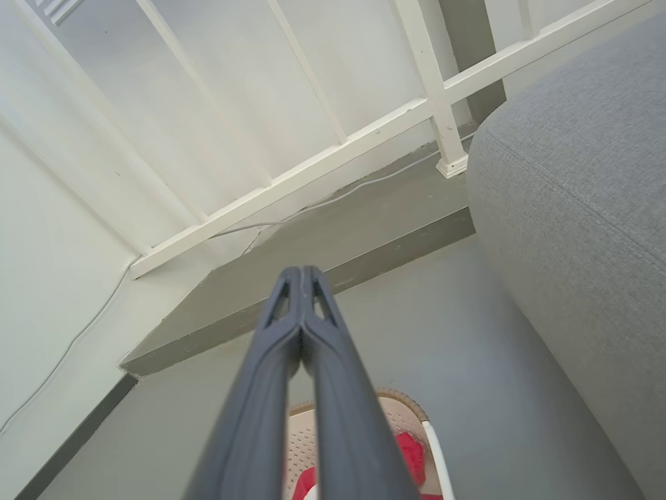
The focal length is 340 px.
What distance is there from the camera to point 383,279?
742 mm

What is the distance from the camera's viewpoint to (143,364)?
2.820 feet

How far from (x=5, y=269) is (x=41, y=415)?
0.374 m

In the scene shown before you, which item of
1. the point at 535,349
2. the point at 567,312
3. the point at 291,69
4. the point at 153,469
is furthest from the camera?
the point at 291,69

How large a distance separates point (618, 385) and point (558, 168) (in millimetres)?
169

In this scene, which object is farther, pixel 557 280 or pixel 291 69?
pixel 291 69

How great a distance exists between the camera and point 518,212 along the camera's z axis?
0.340 metres

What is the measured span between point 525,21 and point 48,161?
996 mm

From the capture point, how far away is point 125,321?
84.6 centimetres

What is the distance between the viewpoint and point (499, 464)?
1.403 feet

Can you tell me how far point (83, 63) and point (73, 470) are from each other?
40.19 inches

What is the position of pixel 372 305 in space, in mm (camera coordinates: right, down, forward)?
(79, 114, 704)

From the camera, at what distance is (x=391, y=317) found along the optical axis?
66.3 centimetres

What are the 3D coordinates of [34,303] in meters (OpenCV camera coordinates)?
(-0.690, 0.124, 0.691)

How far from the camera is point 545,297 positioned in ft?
1.093

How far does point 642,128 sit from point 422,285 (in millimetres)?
456

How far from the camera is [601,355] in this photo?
0.881 ft

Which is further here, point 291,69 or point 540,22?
point 291,69

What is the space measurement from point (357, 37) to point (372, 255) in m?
0.531

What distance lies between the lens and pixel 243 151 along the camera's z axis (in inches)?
27.96

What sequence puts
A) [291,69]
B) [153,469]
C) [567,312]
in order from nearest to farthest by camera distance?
[567,312]
[153,469]
[291,69]

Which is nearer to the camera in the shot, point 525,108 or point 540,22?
point 525,108

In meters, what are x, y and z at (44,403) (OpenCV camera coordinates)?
(-0.704, 0.380, 0.730)
